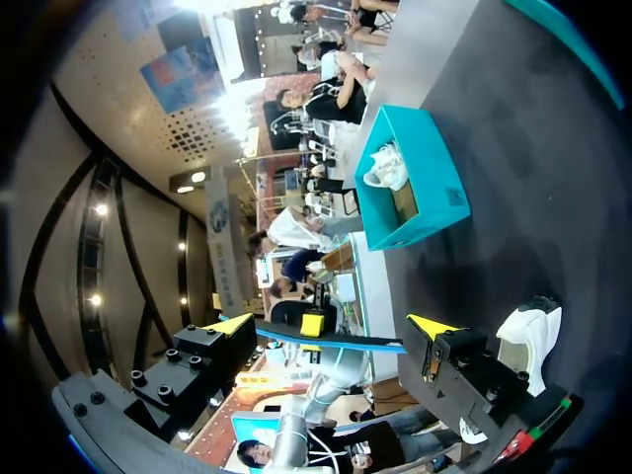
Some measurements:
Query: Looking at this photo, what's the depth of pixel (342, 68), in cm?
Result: 128.6
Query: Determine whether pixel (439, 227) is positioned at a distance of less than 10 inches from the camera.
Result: no
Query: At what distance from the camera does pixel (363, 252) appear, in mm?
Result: 1437
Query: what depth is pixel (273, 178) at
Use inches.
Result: 251.3
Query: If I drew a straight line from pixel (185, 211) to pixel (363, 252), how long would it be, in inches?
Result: 265.2
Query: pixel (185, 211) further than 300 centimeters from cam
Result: yes
